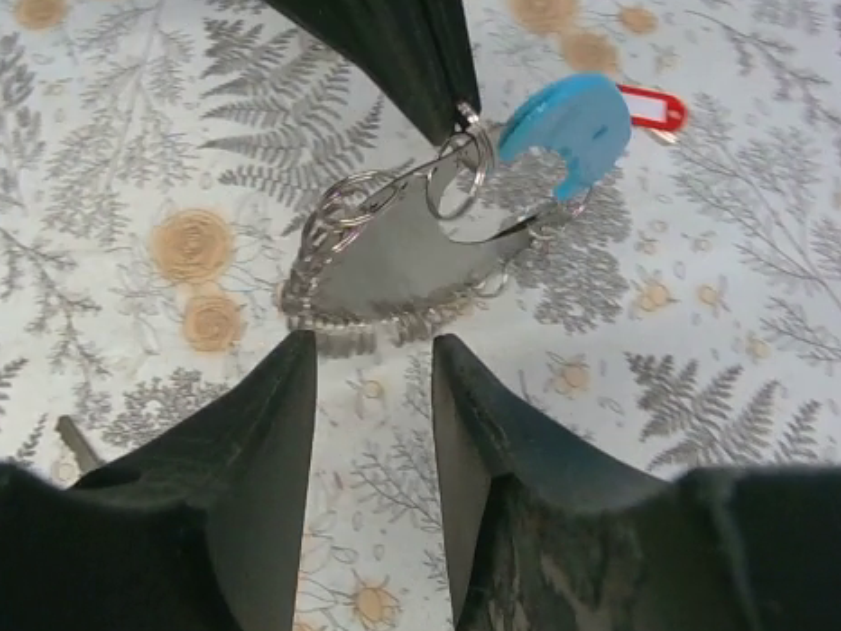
A gripper starting at the camera moves straight at a fixed speed. Which of the blue tag at (576, 119) or the red-tagged key at (656, 110) takes less time to reach?
A) the blue tag B) the red-tagged key
A)
Someone says the red-tagged key at (656, 110) is nearer to the camera than the blue tag at (576, 119). Are they right?
A) no B) yes
A)
Is the gripper's horizontal pixel coordinate smaller or larger than the blue tag at (576, 119)'s, when x is measured from the right edge of the camera image?
A) larger B) smaller
A)
If the blue tag at (576, 119) were pushed to the left in the image, would it end up nearer the photo's centre?
A) no B) yes
B)
